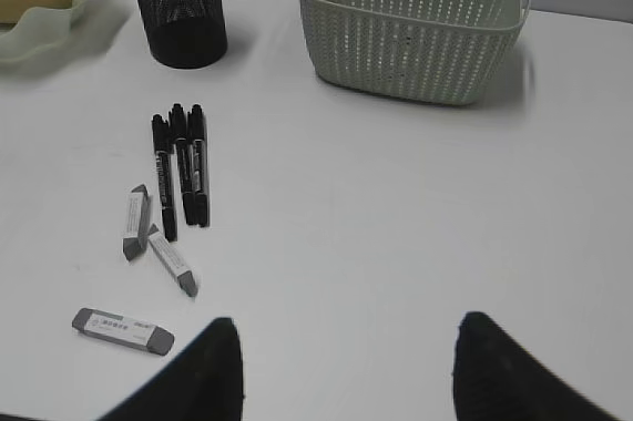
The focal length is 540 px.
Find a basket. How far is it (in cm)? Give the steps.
Position in the image: (425, 50)
Edge pixels: (308, 52), (507, 52)
Size in pixels = 507 - 308 = 199 px
Real size ≈ 17.7 cm
Distance = focal length * real size / size in pixels = 540 * 17.7 / 199 = 48.0 cm
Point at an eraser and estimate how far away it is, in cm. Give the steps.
Position in the image: (109, 327)
Edge pixels: (74, 318), (172, 343)
Size in pixels = sqrt((172 - 74)^2 + (343 - 318)^2) = 101 px
Real size ≈ 6.4 cm
Distance = focal length * real size / size in pixels = 540 * 6.4 / 101 = 34.2 cm
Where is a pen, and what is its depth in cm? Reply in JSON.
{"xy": [161, 132], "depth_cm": 45.9}
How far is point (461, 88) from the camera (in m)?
0.50
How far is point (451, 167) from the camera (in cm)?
47.1
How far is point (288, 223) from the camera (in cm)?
42.3
